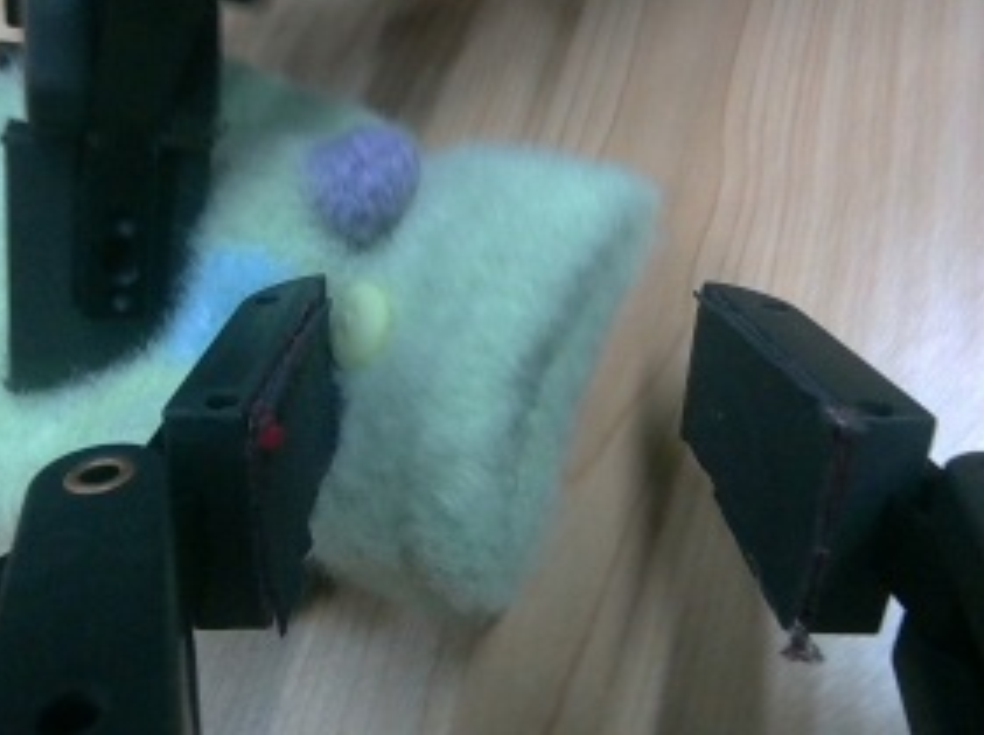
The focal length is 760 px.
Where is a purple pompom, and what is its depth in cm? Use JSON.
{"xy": [365, 162], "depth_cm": 10.4}
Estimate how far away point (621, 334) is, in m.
0.121
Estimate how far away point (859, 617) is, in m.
0.073
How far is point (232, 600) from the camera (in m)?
0.069
